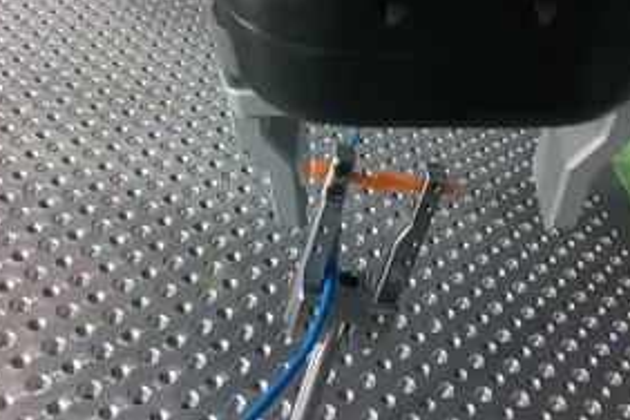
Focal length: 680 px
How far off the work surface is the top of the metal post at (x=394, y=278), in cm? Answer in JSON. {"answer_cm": 16.8}
